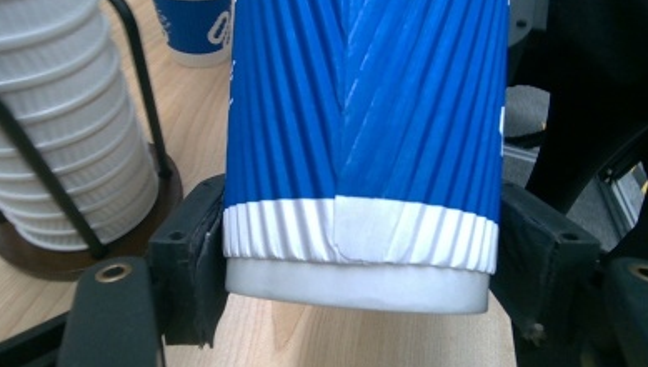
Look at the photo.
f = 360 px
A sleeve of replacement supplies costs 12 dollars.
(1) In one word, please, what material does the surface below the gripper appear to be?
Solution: Wood
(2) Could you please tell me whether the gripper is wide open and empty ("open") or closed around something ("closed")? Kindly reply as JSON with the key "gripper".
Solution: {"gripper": "closed"}
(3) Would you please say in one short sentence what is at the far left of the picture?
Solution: It is a stack of white ribbed cups in a holder with dark bars.
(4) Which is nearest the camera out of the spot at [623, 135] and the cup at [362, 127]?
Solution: The cup at [362, 127].
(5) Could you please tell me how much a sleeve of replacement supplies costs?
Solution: 12 dollars
